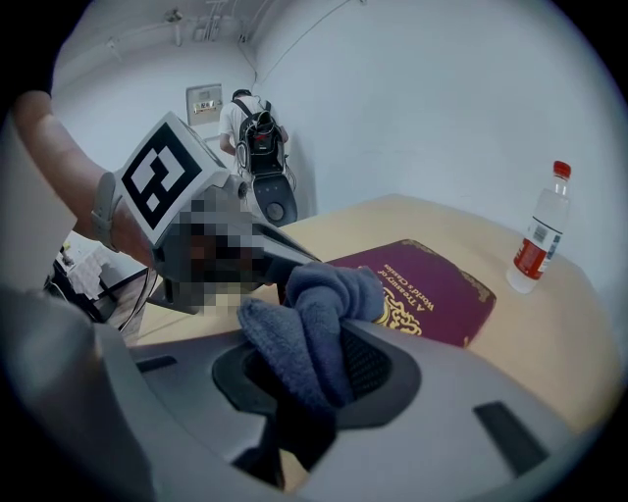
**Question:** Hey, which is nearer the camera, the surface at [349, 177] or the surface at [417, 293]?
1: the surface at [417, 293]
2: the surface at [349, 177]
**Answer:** 1

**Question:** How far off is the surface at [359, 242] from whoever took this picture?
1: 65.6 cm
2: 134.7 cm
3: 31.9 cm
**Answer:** 3

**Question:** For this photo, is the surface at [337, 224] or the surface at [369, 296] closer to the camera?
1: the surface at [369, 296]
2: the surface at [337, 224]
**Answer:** 1

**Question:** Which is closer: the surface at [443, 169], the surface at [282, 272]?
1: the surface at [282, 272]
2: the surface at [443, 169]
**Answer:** 1

